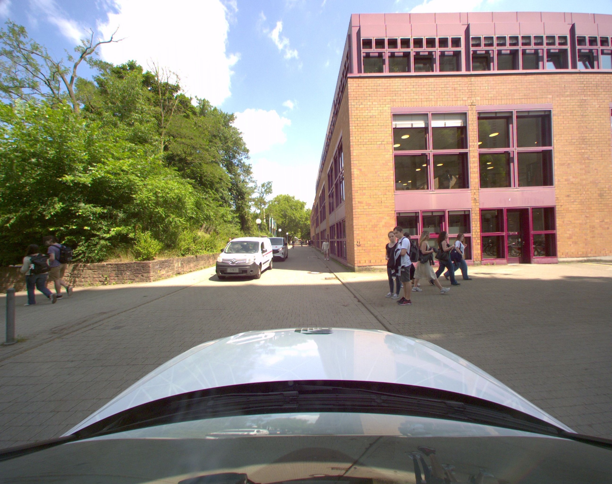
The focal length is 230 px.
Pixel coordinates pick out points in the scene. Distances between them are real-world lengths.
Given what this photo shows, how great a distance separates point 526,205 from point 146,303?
15876 mm

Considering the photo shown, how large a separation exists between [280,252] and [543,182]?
15747mm

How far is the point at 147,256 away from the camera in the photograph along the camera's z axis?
9.26m

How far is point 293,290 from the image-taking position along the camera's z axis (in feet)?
24.8

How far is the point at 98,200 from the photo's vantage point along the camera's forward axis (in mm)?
10605

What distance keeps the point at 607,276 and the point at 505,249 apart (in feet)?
19.2

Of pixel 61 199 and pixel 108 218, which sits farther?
pixel 108 218

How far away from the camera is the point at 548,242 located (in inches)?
449

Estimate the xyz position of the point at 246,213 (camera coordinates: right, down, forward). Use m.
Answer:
(-11.47, -4.76, 41.24)

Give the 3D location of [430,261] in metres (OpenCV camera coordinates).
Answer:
(3.29, 0.56, 6.28)

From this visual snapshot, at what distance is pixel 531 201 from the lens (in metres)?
11.0

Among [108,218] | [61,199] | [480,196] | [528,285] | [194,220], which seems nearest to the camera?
[528,285]

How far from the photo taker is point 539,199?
11.0m

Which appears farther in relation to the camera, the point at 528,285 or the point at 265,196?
the point at 265,196

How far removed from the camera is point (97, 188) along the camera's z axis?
30.9 feet

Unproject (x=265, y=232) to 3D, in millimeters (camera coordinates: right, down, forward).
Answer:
(-9105, -1574, 46282)

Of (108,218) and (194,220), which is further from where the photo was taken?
(194,220)

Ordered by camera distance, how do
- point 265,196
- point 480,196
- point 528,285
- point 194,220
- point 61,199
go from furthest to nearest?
point 265,196
point 194,220
point 480,196
point 61,199
point 528,285

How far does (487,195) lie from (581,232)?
4.98 metres

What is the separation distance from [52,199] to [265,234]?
3630 cm

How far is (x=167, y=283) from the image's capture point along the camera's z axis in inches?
353

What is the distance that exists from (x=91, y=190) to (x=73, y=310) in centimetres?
687

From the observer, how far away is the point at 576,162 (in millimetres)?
11129
